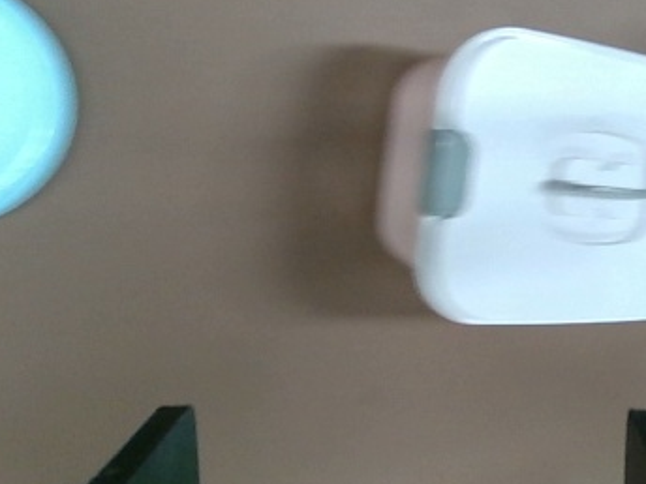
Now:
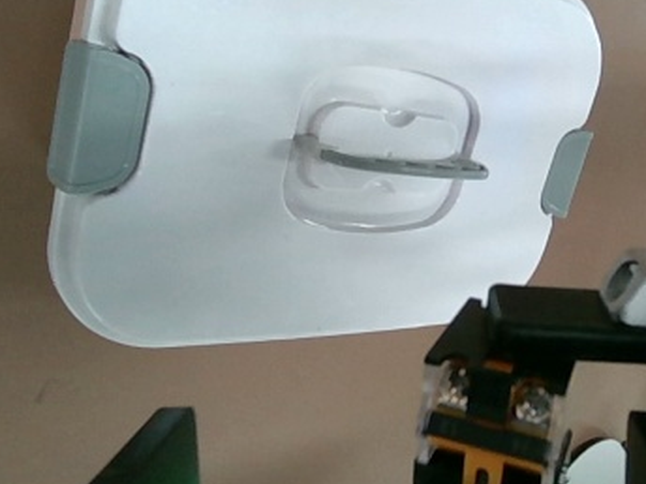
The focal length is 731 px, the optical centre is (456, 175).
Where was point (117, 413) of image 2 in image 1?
[414, 416]
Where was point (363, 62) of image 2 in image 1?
[586, 130]
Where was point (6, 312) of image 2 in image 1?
[350, 334]
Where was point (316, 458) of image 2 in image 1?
[549, 468]
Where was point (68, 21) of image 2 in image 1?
[383, 132]
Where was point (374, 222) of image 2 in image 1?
[600, 237]
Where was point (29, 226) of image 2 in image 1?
[364, 271]
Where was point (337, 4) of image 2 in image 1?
[569, 95]
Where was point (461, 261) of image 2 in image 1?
out of view
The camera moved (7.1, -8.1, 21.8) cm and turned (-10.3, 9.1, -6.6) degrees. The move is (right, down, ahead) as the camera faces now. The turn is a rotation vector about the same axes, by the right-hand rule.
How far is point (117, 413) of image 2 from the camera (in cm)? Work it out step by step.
Same point in image 1: (414, 416)
Lens distortion: small
Without the rotation = (414, 416) rotated by (10.3, -9.1, 6.6) degrees = (280, 268)
Shift in x = 280 - 117 = 163 px
Pixels from centre = 280 - 456 = -176 px
Depth = (focal length * move right - pixels from centre * move ahead) / shift = (731 * 7.1 - (-176) * 21.8) / 163 = (5190.1 - (-3836.8)) / 163 = 9026.9 / 163 = 55.4 cm
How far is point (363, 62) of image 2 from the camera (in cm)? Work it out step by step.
Same point in image 1: (586, 130)
Lens distortion: small
Without the rotation = (586, 130) rotated by (10.3, -9.1, 6.6) degrees = (482, 6)
Shift in x = 482 - 363 = 119 px
Pixels from centre = 482 - 456 = 26 px
Depth = (focal length * move right - pixels from centre * move ahead) / shift = (731 * 7.1 - 26 * 21.8) / 119 = (5190.1 - 566.8) / 119 = 4623.3 / 119 = 38.9 cm
